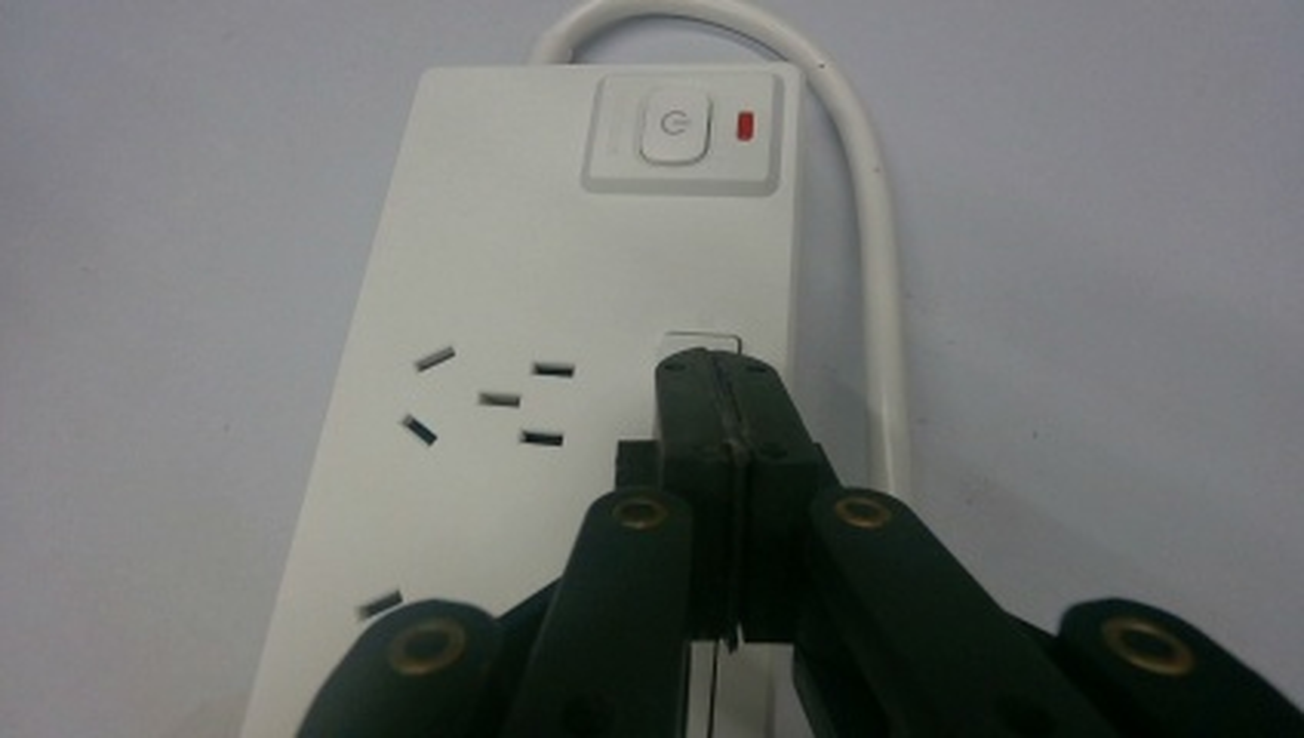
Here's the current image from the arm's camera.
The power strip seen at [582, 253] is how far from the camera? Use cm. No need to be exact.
13 cm
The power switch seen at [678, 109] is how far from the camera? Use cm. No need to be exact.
13 cm
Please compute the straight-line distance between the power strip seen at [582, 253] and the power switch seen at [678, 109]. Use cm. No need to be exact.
4 cm
